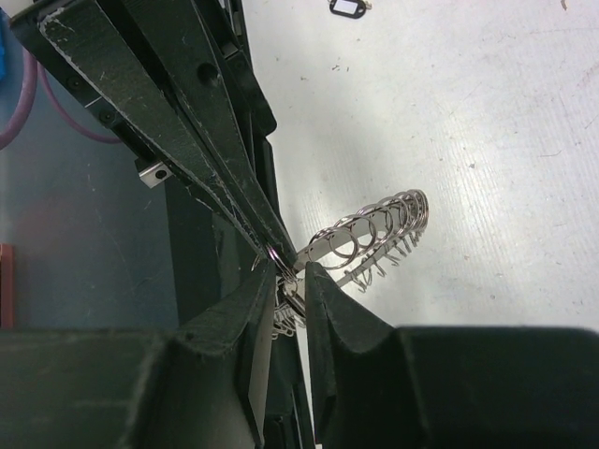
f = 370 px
Question: Which is the more distant of point column 539, row 127 and point column 224, row 91?
Answer: My answer is point column 539, row 127.

Question: Which is the more distant of point column 437, row 137 and point column 247, row 426?
Answer: My answer is point column 437, row 137.

Question: Which is the more distant of point column 190, row 267 and point column 448, row 125?
Answer: My answer is point column 190, row 267.

Question: From the camera, how far is point column 105, row 170?
Answer: The camera is 0.564 m from point column 105, row 170.

Question: What distance is there between point column 190, row 267 and point column 247, row 426?
Answer: approx 0.429 m

